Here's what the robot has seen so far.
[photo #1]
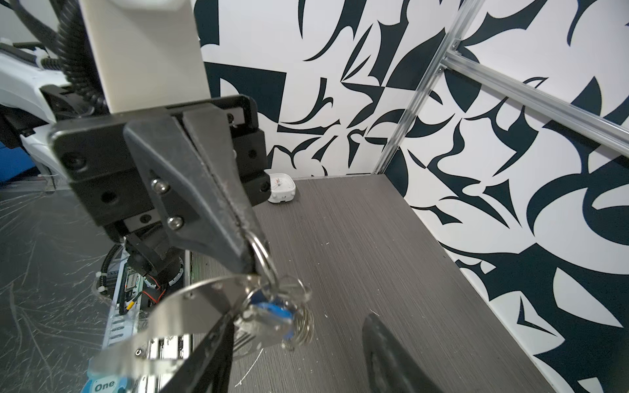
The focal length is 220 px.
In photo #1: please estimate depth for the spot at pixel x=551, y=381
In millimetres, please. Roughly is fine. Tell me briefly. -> About 499 mm.
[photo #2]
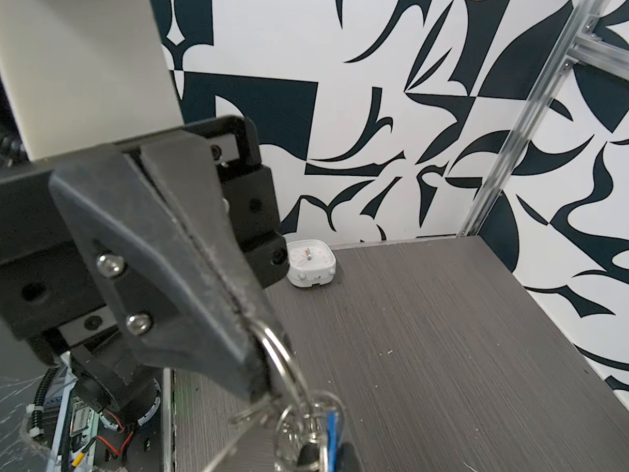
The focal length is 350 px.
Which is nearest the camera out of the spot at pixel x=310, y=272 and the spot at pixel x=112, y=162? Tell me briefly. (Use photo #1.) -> Looks like the spot at pixel x=112, y=162.
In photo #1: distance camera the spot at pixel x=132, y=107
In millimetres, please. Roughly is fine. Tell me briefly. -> It's 114 mm away.
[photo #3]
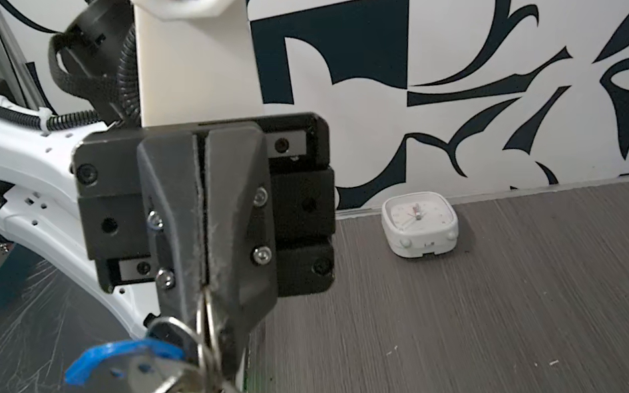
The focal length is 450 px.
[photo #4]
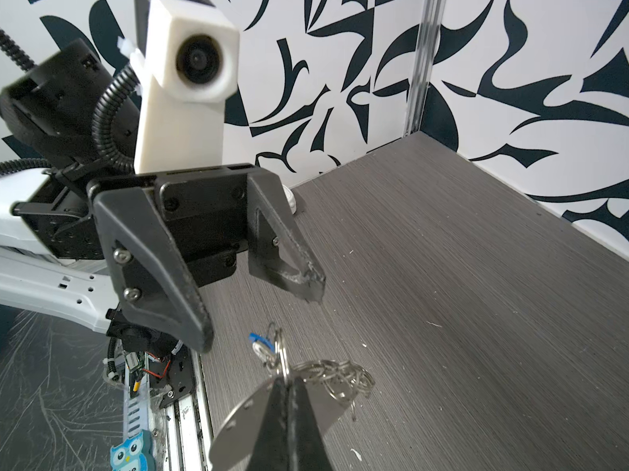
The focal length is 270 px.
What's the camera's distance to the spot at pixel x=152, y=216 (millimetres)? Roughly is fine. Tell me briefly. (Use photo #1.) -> About 129 mm.
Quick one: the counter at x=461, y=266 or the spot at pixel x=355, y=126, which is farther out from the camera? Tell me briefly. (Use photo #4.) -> The spot at pixel x=355, y=126 is the more distant one.
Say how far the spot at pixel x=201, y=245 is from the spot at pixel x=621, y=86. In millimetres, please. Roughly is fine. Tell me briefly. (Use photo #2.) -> Around 785 mm.
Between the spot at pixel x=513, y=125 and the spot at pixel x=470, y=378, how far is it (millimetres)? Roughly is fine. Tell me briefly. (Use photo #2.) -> About 527 mm apart.
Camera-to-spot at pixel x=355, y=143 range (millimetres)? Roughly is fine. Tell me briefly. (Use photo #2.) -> Approximately 685 mm.
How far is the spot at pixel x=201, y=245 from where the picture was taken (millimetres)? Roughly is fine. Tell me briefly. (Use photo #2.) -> Roughly 85 mm.
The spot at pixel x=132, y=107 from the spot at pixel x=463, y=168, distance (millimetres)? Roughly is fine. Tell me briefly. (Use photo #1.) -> My estimate is 783 mm.
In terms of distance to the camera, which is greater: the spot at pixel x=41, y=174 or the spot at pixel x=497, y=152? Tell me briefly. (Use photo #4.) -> Farther: the spot at pixel x=497, y=152
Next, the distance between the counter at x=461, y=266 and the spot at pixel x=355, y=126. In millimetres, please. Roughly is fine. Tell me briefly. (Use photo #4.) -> Close to 447 mm.
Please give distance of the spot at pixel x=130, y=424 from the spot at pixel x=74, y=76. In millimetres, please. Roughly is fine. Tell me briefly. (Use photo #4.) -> I get 453 mm.
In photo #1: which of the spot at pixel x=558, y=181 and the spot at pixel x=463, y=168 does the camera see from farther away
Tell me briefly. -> Probably the spot at pixel x=463, y=168.
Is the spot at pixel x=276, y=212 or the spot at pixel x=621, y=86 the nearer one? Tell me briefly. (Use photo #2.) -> Pretty sure it's the spot at pixel x=276, y=212.
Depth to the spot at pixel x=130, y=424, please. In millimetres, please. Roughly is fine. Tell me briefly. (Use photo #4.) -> It's about 379 mm away.
